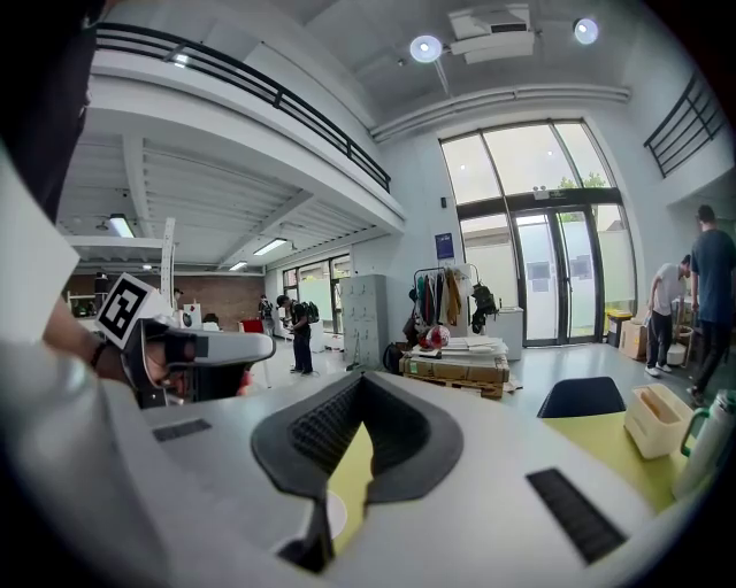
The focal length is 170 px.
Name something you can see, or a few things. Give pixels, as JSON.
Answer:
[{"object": "plate", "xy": [335, 518]}]

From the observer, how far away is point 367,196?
7.361 feet

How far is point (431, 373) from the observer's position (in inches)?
72.74

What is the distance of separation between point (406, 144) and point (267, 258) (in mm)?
4989

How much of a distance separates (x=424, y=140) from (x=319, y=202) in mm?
2735

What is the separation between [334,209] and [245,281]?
473.2 centimetres

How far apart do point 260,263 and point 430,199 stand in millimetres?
5574

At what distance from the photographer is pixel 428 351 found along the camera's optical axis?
199.1 cm

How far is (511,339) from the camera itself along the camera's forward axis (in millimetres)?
2079

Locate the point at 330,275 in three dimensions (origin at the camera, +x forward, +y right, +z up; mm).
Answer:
(4766, -967, 390)

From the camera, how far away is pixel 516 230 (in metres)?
2.35

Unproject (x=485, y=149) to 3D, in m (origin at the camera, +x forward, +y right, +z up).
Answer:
(2.463, 2.377, 2.753)

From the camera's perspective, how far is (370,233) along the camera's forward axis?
3.60m

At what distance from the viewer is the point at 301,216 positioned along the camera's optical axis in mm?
2764

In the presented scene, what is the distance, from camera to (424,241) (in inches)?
119.73

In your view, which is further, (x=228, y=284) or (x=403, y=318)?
(x=228, y=284)

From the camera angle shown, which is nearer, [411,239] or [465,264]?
[465,264]

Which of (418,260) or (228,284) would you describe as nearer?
(418,260)
